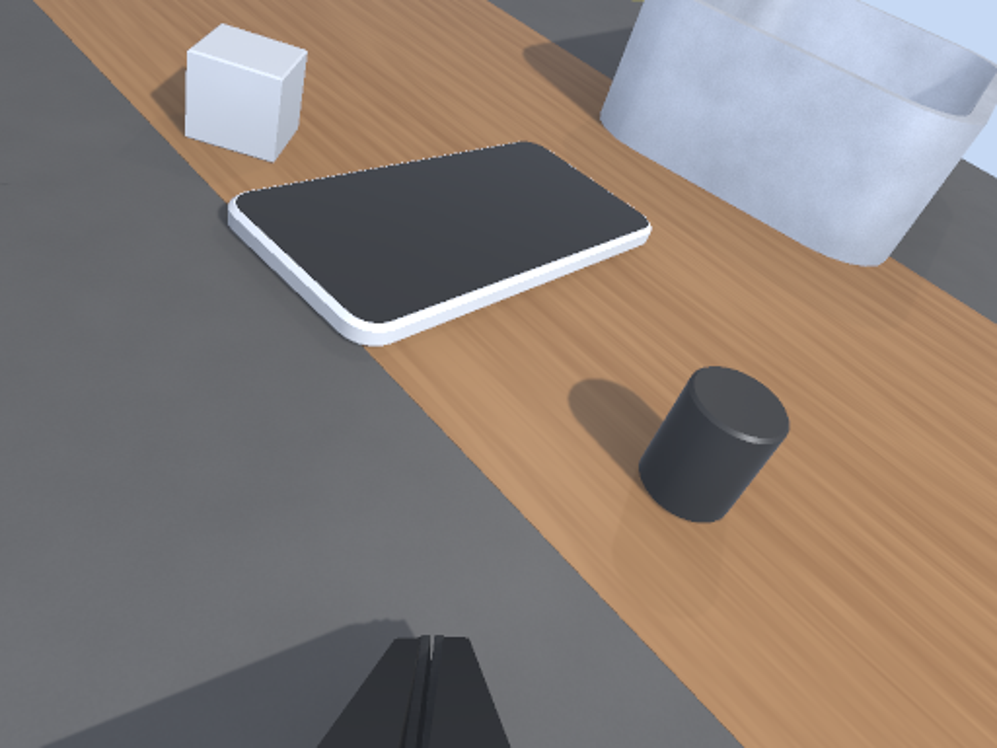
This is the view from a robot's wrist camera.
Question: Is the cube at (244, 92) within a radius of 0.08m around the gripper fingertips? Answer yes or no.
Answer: no

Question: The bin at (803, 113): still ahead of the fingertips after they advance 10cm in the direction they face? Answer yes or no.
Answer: yes

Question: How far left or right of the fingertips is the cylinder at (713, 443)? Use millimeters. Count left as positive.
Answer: -64

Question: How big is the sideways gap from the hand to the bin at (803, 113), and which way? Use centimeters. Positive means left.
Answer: -14.8

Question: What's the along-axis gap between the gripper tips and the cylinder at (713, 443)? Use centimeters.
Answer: 4.6

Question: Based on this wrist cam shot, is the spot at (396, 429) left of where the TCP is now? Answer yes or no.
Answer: yes

